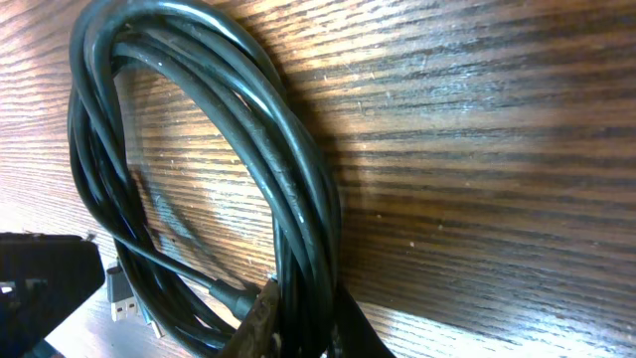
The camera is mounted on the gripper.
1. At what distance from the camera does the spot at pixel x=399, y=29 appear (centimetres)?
About 6.1 centimetres.
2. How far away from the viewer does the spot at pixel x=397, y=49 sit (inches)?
Maybe 2.5 inches.
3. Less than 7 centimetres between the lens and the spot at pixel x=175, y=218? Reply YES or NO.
NO
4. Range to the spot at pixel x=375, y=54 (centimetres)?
The depth is 6.6 centimetres.
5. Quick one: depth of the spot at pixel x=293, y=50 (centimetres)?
It's 7.5 centimetres away.
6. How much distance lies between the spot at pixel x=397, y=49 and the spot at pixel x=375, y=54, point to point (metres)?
0.005 metres or so.
